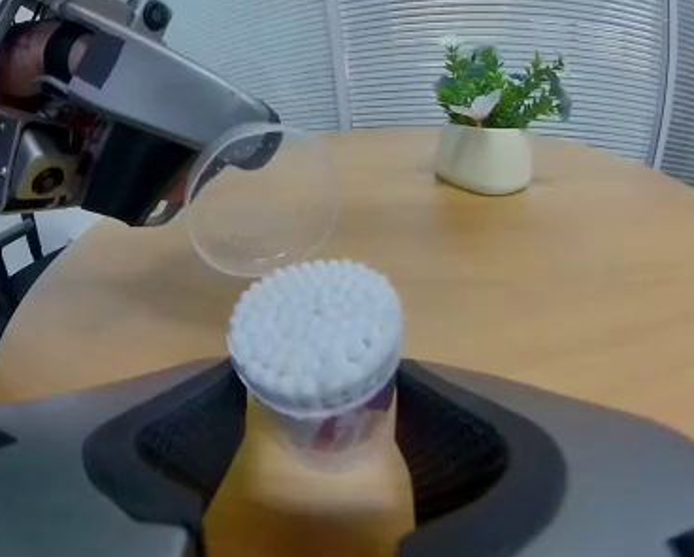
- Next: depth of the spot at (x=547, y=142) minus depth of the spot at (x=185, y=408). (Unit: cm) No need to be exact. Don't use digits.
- Forty-six centimetres
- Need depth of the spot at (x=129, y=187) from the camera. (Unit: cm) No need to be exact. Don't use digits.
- Twelve centimetres
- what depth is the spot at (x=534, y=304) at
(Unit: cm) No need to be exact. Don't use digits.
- Eighteen centimetres
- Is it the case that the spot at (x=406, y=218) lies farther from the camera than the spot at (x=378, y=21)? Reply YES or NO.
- NO
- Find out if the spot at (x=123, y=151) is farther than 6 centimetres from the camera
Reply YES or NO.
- YES
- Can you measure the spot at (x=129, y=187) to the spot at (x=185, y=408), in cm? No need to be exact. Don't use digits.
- Twelve centimetres
